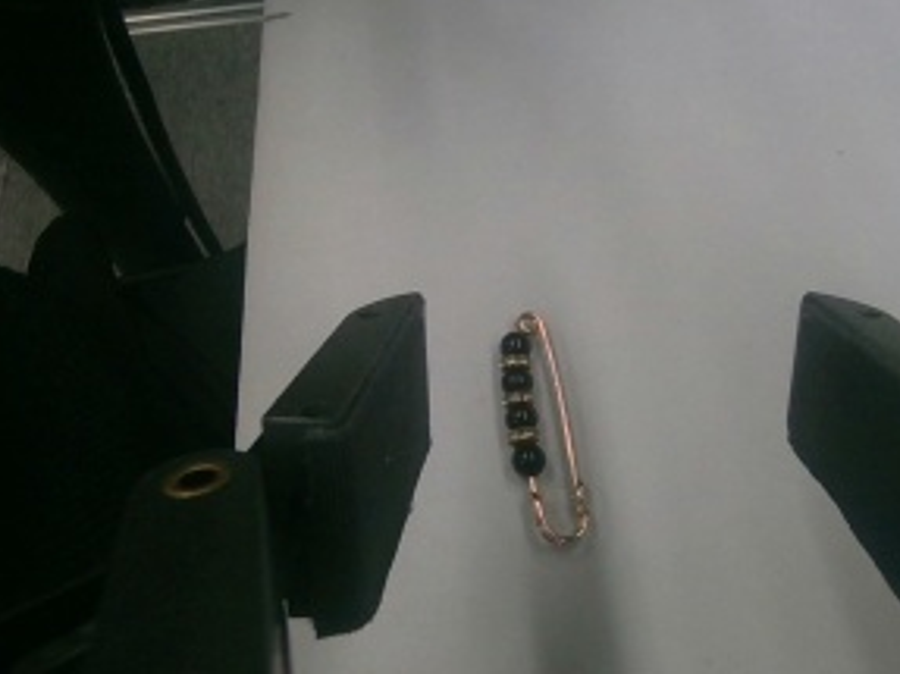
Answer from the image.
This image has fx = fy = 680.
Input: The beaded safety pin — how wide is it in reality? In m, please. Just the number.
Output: 0.015
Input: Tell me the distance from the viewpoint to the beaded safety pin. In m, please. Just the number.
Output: 0.164
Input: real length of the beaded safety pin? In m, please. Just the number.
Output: 0.052
